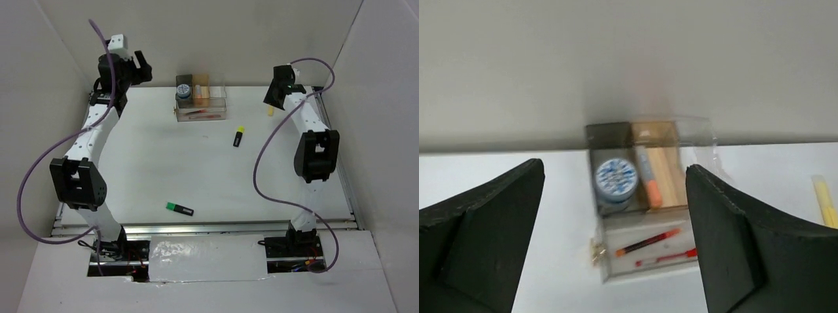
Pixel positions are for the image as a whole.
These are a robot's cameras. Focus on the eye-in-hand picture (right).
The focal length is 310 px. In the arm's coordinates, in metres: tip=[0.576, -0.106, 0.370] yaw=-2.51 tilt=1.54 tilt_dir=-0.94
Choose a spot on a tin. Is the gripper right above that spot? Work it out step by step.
Tin: at (616, 176)
Going straight down, the gripper lands at: (568, 297)
Error right in the picture ≈ 0.047 m
Error up in the picture ≈ 0.155 m
Picture right, in the arm's axes = (cos(yaw), sin(yaw)) = (cos(-2.51), sin(-2.51)) = (-0.807, -0.590)
Picture up, in the arm's axes = (-sin(yaw), cos(yaw)) = (0.590, -0.807)
Move = error right · picture right + error up · picture up = 0.047 · (-0.807, -0.590) + 0.155 · (0.590, -0.807) = (0.054, -0.153) m
Target = tip + move = (0.576, -0.106) + (0.054, -0.153) = (0.630, -0.259) m
Length of the move = √(0.054² + (-0.153)²) = 0.162 m
Lined up (within 0.02 m)? 0.162 ≥ 0.02, so no
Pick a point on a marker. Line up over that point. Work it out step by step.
Marker: at (650, 182)
Going straight down, the gripper lands at: (568, 297)
Error right in the picture ≈ 0.117 m
Error up in the picture ≈ 0.184 m
Picture right, in the arm's axes = (cos(yaw), sin(yaw)) = (cos(-2.51), sin(-2.51)) = (-0.807, -0.590)
Picture up, in the arm's axes = (-sin(yaw), cos(yaw)) = (0.590, -0.807)
Move = error right · picture right + error up · picture up = 0.117 · (-0.807, -0.590) + 0.184 · (0.590, -0.807) = (0.014, -0.218) m
Target = tip + move = (0.576, -0.106) + (0.014, -0.218) = (0.590, -0.324) m
Length of the move = √(0.014² + (-0.218)²) = 0.218 m
Lined up already (within 0.02 m)? 0.218 ≥ 0.02, so no
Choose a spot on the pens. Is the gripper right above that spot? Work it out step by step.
Pens: at (648, 242)
Going straight down, the gripper lands at: (568, 297)
Error right in the picture ≈ 0.114 m
Error up in the picture ≈ 0.085 m
Picture right, in the arm's axes = (cos(yaw), sin(yaw)) = (cos(-2.51), sin(-2.51)) = (-0.807, -0.590)
Picture up, in the arm's axes = (-sin(yaw), cos(yaw)) = (0.590, -0.807)
Move = error right · picture right + error up · picture up = 0.114 · (-0.807, -0.590) + 0.085 · (0.590, -0.807) = (-0.042, -0.136) m
Target = tip + move = (0.576, -0.106) + (-0.042, -0.136) = (0.534, -0.242) m
Length of the move = √((-0.042)² + (-0.136)²) = 0.142 m
Lined up (within 0.02 m)? 0.142 ≥ 0.02, so no
